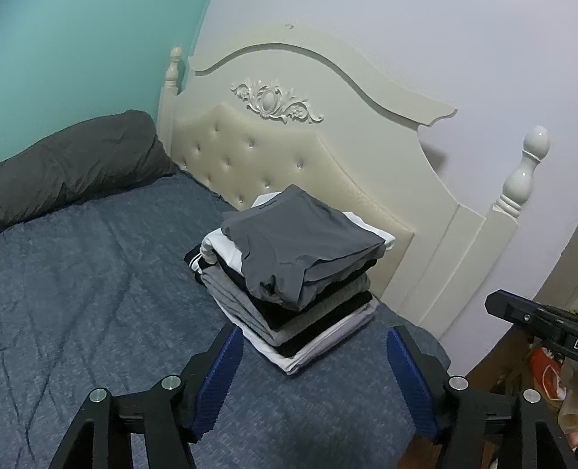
Q1. For this image, determine the depth of point (289,155).
A) 28.4 inches
B) 56.2 inches
C) 14.3 inches
D) 111.2 inches
A1. A

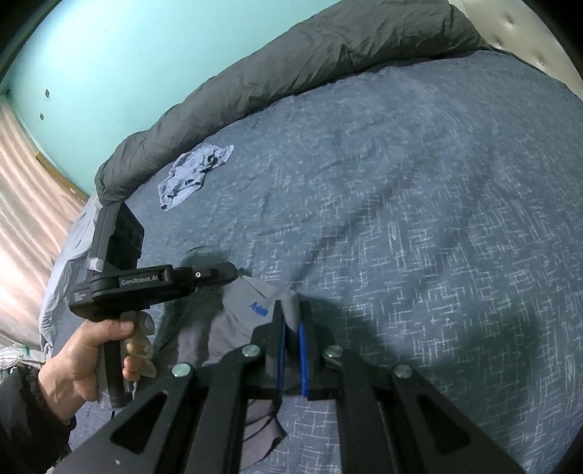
Q2. For this image, determine the depth of point (372,155).
A) 9.7 inches
B) 6.5 inches
A2. A

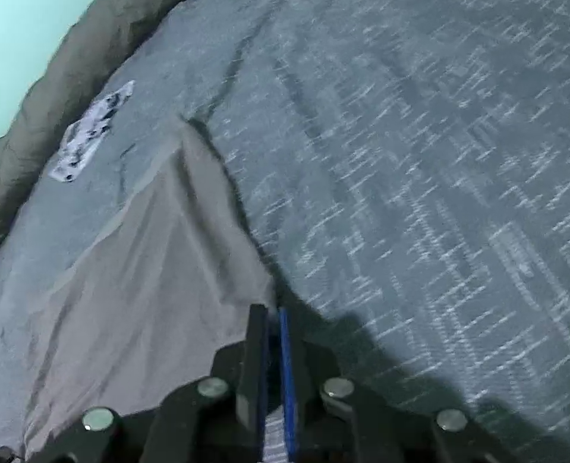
Q3. For this image, determine the depth of point (316,161).
A) 7.2 inches
B) 20.9 inches
C) 35.6 inches
D) 12.3 inches
A3. A

